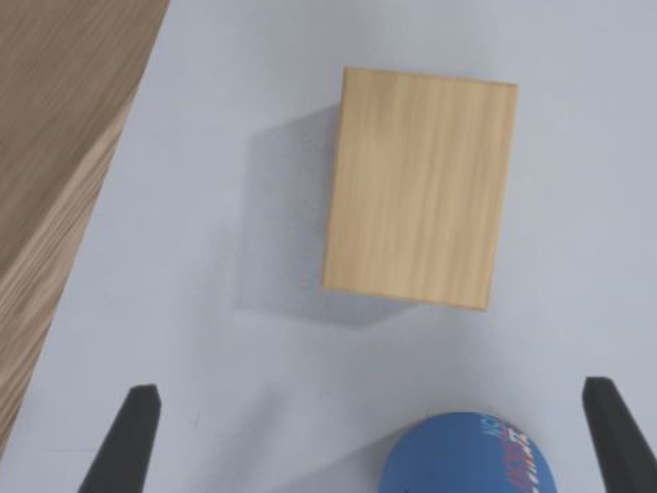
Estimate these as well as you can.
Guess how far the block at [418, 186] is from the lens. 190 millimetres
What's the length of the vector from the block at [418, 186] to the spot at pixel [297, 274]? 89 millimetres
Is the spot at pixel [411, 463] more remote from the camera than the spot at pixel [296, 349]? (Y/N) N
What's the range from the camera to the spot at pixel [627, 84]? 237 millimetres
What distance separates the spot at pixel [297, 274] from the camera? 267 millimetres
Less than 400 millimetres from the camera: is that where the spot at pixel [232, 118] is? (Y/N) Y
